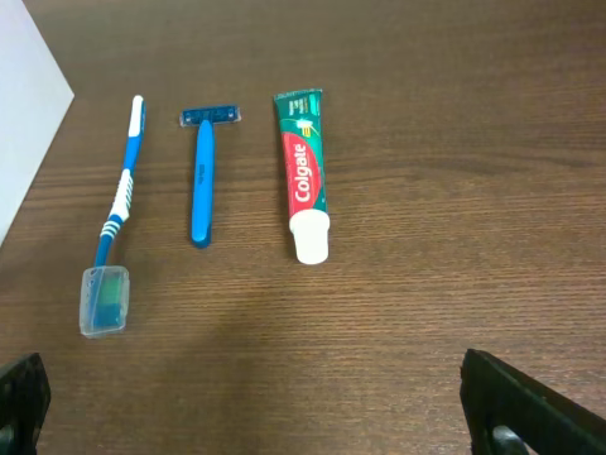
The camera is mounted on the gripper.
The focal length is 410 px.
Prompt: whats the distance to the blue razor @ [201, 118] from the gripper fingers
I need it in meters. Use a full sentence.
Response: From the end effector fingertips to the blue razor @ [201, 118] it is 0.236 m.

Prompt: Along the tool's pointing axis, how far past the tip is the toothpaste tube @ [296, 105] in meters? Use a full sentence.
Response: Measured along the approach axis, the fingertips are short of the toothpaste tube @ [296, 105] by 0.220 m.

Prompt: side-to-side offset of the toothbrush @ [119, 212] from fingertips
I need it in meters. Use a full sentence.
Response: Measured left/right from the fingertips, the toothbrush @ [119, 212] sits 0.077 m to the left.

Prompt: Which way, and how far, should the hand shift sideways to be centered on the toothpaste tube @ [296, 105] in meters? Use a full sentence.
Response: The left-right offset of the toothpaste tube @ [296, 105] with respect to the end effector is 0.034 m to the right.

Prompt: In the wrist cam, what up/down offset separates the end effector's pointing axis from the toothpaste tube @ [296, 105] in meters? Use a full sentence.
Response: In the wrist camera image, the vertical offset of the toothpaste tube @ [296, 105] from the gripper's pointing line is 0.029 m up.

Prompt: At what distance from the camera does the toothbrush @ [119, 212] appear in meters? Use a full sentence.
Response: In camera coordinates, the toothbrush @ [119, 212] has a depth of 0.249 m.

